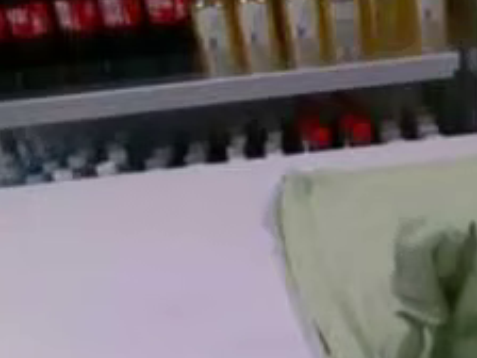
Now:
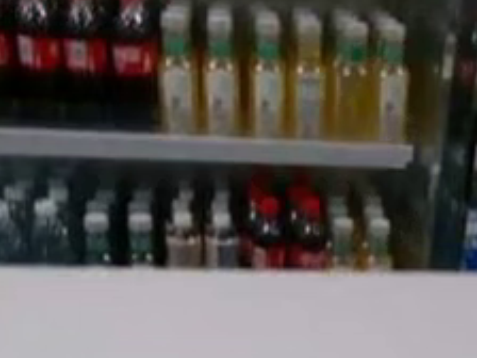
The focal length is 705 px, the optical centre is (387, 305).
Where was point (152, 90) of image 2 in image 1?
[189, 35]
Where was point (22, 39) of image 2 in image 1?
[58, 3]
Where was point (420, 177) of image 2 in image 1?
[470, 85]
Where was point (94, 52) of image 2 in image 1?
[128, 4]
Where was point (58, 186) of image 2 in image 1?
[117, 149]
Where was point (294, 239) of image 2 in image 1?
hidden
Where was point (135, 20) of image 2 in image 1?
out of view
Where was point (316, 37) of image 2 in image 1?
out of view
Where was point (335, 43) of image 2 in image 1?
out of view
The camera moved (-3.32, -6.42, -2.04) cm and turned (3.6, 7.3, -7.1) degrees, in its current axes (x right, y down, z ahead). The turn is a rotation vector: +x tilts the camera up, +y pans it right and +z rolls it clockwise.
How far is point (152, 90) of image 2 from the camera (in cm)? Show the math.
Same point in image 1: (189, 35)
Lens distortion: small
Corrected for the turn = (189, 35) rotated by (-3.6, -7.3, 7.1) degrees = (128, 46)
Shift in y = 46 − 90 = -44 px
Pixels from centre = 46 − 305 = -259 px
Depth = (focal length × move down − pixels from centre × move ahead) / shift = (705 × (-6.42) − (-259) × (-2.04)) / (-44) = (-4526.1 − 528.36) / (-44) = -5054.46 / (-44) = 114.9 cm
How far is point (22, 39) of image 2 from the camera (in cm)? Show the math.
Same point in image 1: (58, 3)
Lens distortion: small
Corrected for the turn = (58, 3) rotated by (-3.6, -7.3, 7.1) degrees = (-8, -9)
Shift in y = -9 − 39 = -48 px
Pixels from centre = -9 − 305 = -314 px
Depth = (focal length × move down − pixels from centre × move ahead) / shift = (705 × (-6.42) − (-314) × (-2.04)) / (-48) = (-4526.1 − 640.56) / (-48) = -5166.66 / (-48) = 107.6 cm
